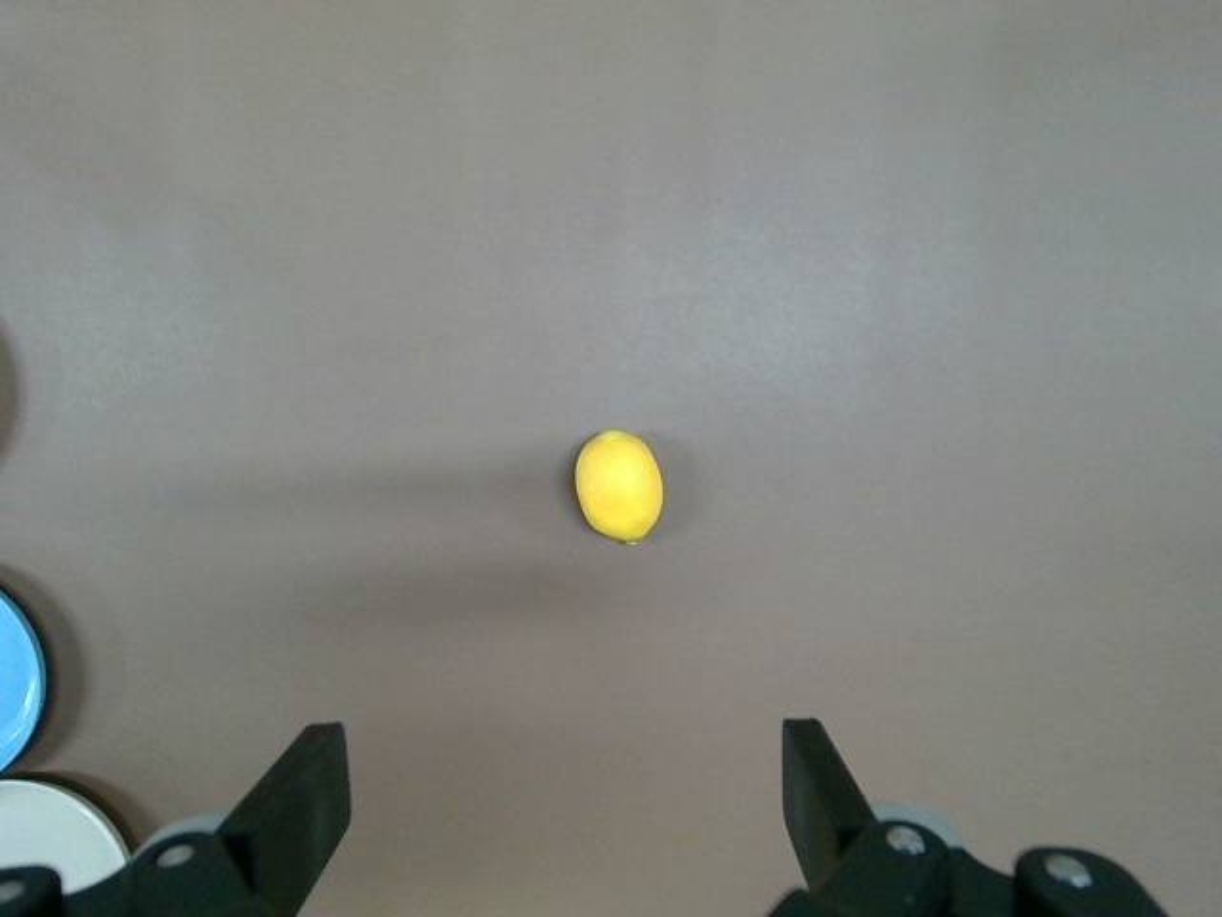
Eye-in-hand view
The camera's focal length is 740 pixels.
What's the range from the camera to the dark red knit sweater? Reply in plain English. I don't see a dark red knit sweater.
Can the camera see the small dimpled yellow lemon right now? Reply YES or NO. YES.
